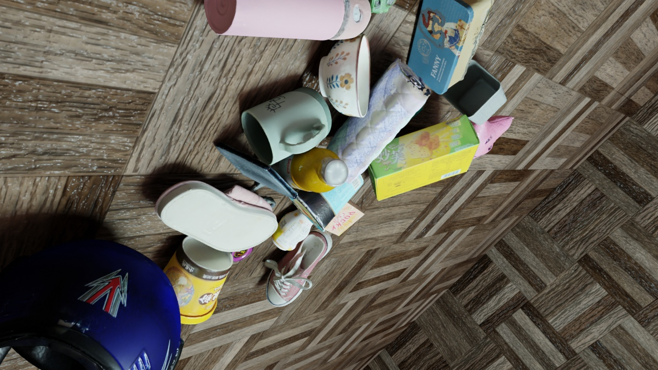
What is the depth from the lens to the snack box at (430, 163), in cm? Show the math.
Edge pixels: (370, 176), (478, 139)
Physical span parallel to the image plane ≈ 23.3 cm
Span in the image = √((478 - 370)² + (176 - 139)²) = 114 px
Focal length ≈ 470 px
Depth = focal length · physical span / span in the image = 470 · 23.3 / 114 = 96.1 cm
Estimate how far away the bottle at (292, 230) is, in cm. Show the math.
Edge pixels: (305, 215), (275, 245)
Physical span parallel to the image plane ≈ 8.5 cm
Span in the image = √((305 - 275)² + (245 - 215)²) = 42 px
Depth = focal length · physical span / span in the image = 470 · 8.5 / 42 = 95.1 cm
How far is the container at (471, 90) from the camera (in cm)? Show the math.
Edge pixels: (467, 66), (506, 101)
Physical span parallel to the image plane ≈ 10.5 cm
Span in the image = √((506 - 467)² + (101 - 66)²) = 52 px
Depth = focal length · physical span / span in the image = 470 · 10.5 / 52 = 94.9 cm
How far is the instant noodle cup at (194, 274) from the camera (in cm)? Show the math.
Edge pixels: (212, 248), (182, 324)
Physical span parallel to the image plane ≈ 14.1 cm
Span in the image = √((212 - 182)² + (324 - 248)²) = 82 px
Depth = focal length · physical span / span in the image = 470 · 14.1 / 82 = 80.8 cm
